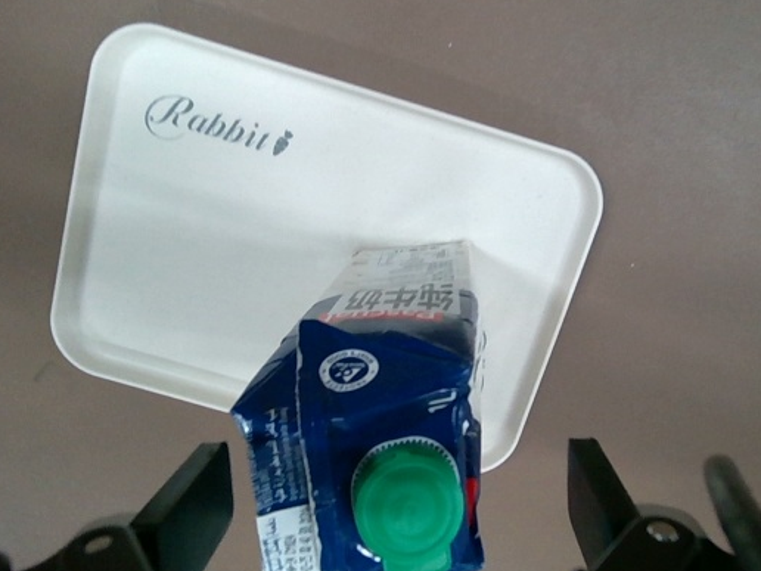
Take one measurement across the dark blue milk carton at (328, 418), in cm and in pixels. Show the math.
Real size ~ 6.9 cm
Edge pixels: (236, 420), (477, 416)
Apparent size = sqrt((477 - 236)**2 + (420 - 416)**2) = 241 px
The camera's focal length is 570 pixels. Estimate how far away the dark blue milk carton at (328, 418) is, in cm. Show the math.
Depth = focal length * real size / apparent size = 570 * 6.9 / 241 = 16.3 cm
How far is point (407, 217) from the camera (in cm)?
34.6
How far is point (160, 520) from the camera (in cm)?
11.3
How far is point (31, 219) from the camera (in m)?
0.348
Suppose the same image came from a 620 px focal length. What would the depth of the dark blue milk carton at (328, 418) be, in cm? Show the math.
Depth = focal length * real size / apparent size = 620 * 6.9 / 241 = 17.8 cm
